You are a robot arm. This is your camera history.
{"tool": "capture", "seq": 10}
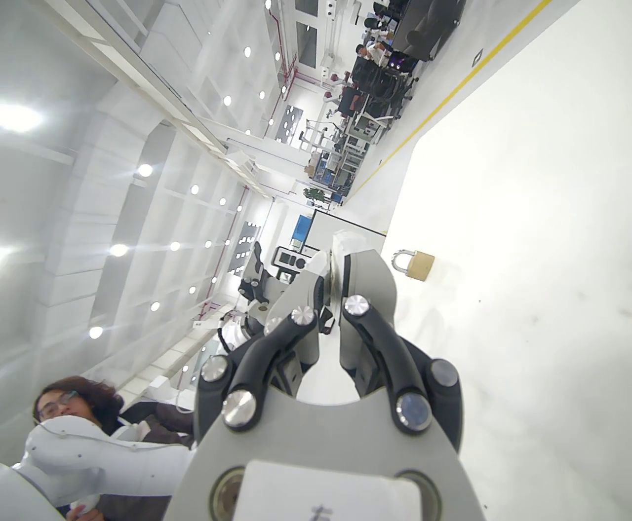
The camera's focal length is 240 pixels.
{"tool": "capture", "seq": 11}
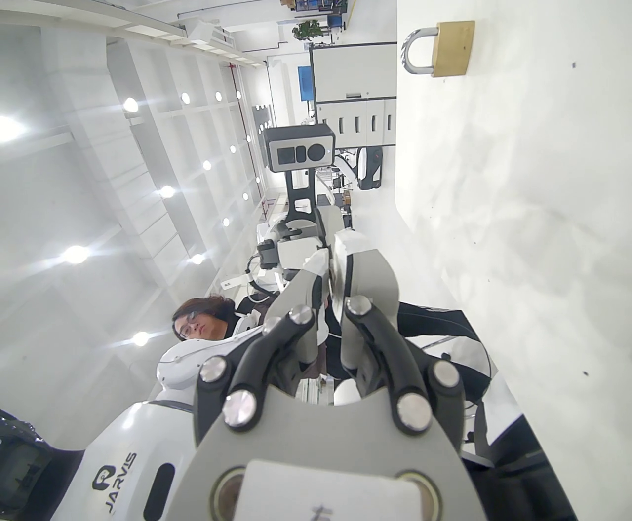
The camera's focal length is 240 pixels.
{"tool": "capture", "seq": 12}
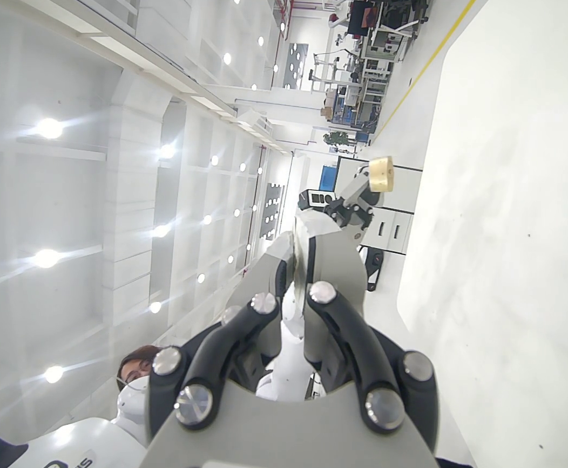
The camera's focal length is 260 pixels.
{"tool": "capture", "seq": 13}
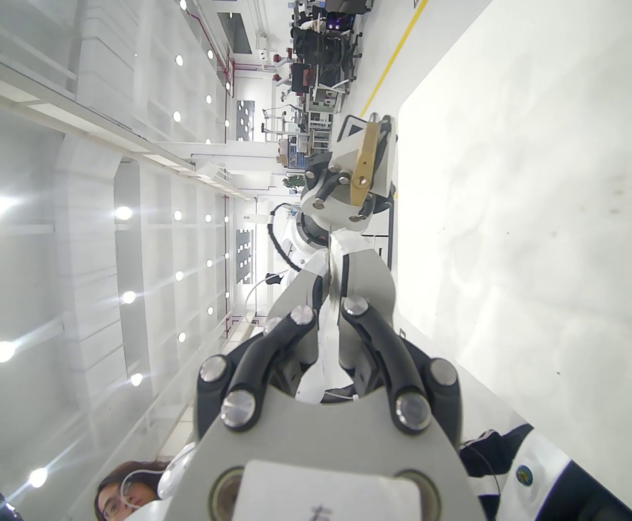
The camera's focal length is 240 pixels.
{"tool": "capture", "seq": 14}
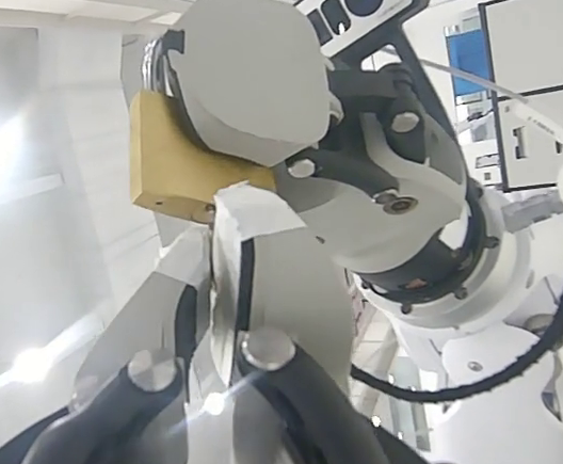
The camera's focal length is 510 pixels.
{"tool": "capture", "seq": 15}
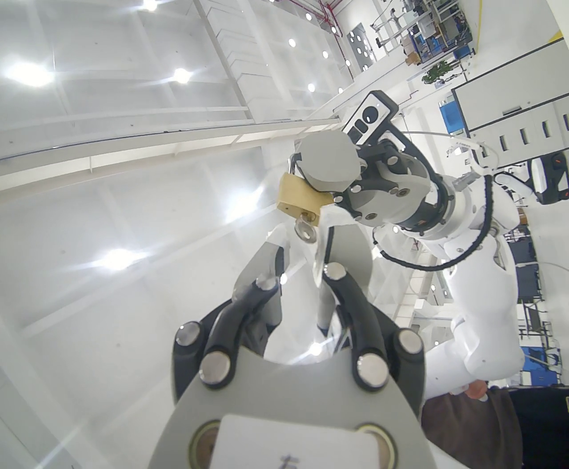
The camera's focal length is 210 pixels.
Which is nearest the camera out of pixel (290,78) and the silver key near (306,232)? That would be the silver key near (306,232).
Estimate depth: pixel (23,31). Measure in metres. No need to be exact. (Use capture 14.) Pixel (23,31) sits about 3.5 m away.
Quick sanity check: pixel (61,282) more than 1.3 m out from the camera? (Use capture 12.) Yes.
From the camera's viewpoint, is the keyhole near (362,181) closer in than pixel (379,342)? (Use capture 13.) No.
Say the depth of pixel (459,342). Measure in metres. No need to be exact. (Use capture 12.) It's about 0.3 m away.
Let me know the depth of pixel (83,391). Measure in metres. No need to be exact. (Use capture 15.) Approximately 1.8 m.
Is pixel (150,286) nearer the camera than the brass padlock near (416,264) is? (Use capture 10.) No.
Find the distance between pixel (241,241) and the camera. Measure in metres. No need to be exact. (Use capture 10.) The camera is 6.6 m from pixel (241,241).
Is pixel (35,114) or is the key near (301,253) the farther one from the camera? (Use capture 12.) Pixel (35,114), it's more distant.
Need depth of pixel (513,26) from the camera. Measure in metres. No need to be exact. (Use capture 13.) 0.3 m from the camera.
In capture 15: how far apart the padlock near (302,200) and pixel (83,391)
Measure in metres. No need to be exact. approx 3.0 m
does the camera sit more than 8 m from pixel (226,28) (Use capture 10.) No.
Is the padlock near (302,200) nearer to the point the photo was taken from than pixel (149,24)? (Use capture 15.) Yes.
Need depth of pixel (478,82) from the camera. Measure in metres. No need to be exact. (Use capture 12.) It's 0.4 m away.
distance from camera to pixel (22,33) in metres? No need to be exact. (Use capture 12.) 2.1 m or so.
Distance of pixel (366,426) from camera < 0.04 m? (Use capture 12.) No.
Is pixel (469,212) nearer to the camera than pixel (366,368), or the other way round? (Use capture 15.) It looks like pixel (366,368) is nearer.
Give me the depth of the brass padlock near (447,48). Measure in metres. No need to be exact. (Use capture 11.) That's 0.2 m.
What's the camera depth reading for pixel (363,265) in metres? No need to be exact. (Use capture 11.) Estimated at 0.1 m.
